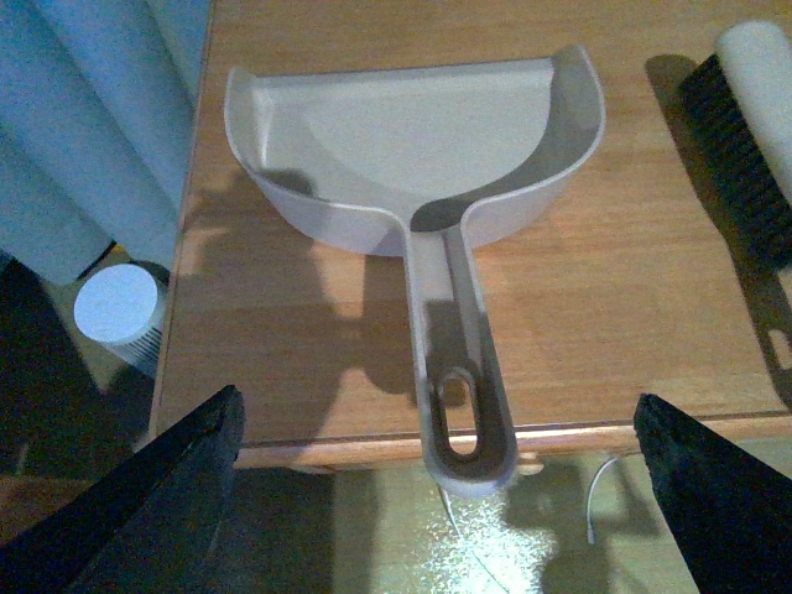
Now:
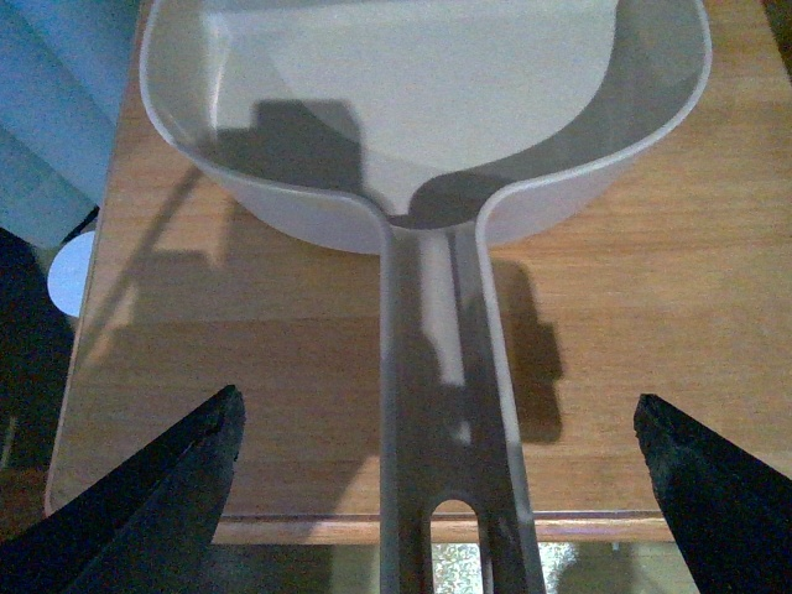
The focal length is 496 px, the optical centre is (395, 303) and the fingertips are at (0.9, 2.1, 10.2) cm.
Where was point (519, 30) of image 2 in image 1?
[483, 99]
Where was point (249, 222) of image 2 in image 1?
[295, 237]
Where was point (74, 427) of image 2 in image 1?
[170, 384]
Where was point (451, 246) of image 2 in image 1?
[444, 243]
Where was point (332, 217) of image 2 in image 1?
[364, 225]
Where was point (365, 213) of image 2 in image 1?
[389, 220]
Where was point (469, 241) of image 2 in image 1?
[456, 235]
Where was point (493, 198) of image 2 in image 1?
[471, 207]
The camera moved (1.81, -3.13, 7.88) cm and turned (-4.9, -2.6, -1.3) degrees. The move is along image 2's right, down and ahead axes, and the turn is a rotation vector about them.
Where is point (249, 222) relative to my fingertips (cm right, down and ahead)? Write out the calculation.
Match in image 1: (295, 237)
Lens distortion: small
Without the rotation = (295, 237) rotated by (4.9, 2.6, 1.3) degrees = (319, 192)
Parallax in x = 319 - 249 = 70 px
Pixels from centre = 319 - 395 = -76 px
Depth = (focal length * move right - pixels from centre * move ahead) / parallax = (496 * 1.81 - (-76) * 7.88) / 70 = (897.76 - (-598.88)) / 70 = 1496.64 / 70 = 21.4 cm
Right of the camera = (x - centre x) * depth / focal length = (249 - 395) * 21.4 / 496 = -6.3 cm
Down from the camera = (y - centre y) * depth / focal length = (222 - 303) * 21.4 / 496 = -3.5 cm
From the fingertips = (right, down, depth) - fingertips = (-6.3, -3.5, 21.4) - (0.9, 2.1, 10.2) = (-7.2, -5.6, 11.2) cm
Between the fingers? no
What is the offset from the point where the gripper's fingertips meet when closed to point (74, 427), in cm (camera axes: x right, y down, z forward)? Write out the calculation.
Match in image 1: (170, 384)
Lens distortion: small
Without the rotation = (170, 384) rotated by (4.9, 2.6, 1.3) degrees = (197, 335)
Parallax in x = 197 - 74 = 123 px
Pixels from centre = 197 - 395 = -198 px
Depth = (focal length * move right - pixels from centre * move ahead) / parallax = (496 * 1.81 - (-198) * 7.88) / 123 = (897.76 - (-1560.24)) / 123 = 2458 / 123 = 20.0 cm
Right of the camera ≈ -13.1 cm
Down from the camera ≈ 5.1 cm
From the fingertips = (right, down, depth) - fingertips = (-13.1, 5.1, 20.0) - (0.9, 2.1, 10.2) = (-14.0, 3.0, 9.8) cm
Between the fingers? no
